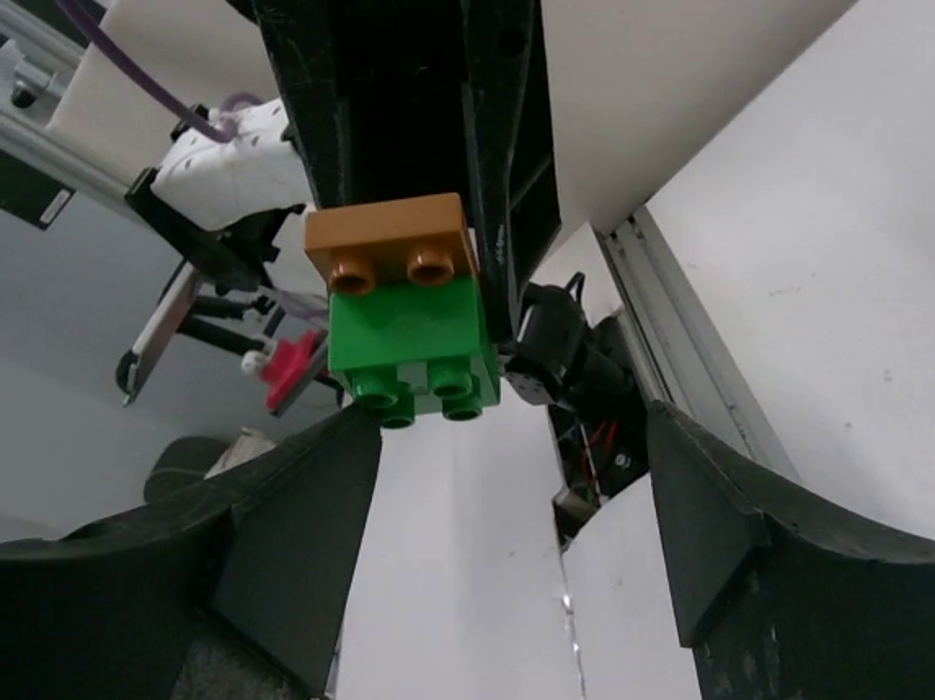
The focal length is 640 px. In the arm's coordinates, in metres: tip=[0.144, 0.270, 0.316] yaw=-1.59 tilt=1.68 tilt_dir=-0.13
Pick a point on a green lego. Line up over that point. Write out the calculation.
Green lego: pixel (412, 351)
Going straight down, the gripper lands at: (511, 413)
Offset right in the image ≈ 0.005 m (measured in the arm's xy plane; from this camera angle, the point appears left of the landing spot)
Offset up in the image ≈ -0.006 m (measured in the arm's xy plane; from this camera angle, the point appears above the landing spot)
Image right, in the arm's axes = (cos(yaw), sin(yaw)) = (cos(-1.59), sin(-1.59)) = (-0.019, -1.000)
Image up, in the arm's axes = (-sin(yaw), cos(yaw)) = (1.000, -0.019)
Move = offset right × image right + offset up × image up = 0.005 × (-0.019, -1.000) + (-0.006) × (1.000, -0.019) = (-0.006, -0.005) m
Goal = tip + move = (0.144, 0.270) + (-0.006, -0.005) = (0.138, 0.265) m
Distance to move = √((-0.006)² + (-0.005)²) = 0.008 m
Lined up to begin with (within 0.02 m)? 0.008 < 0.02, so yes
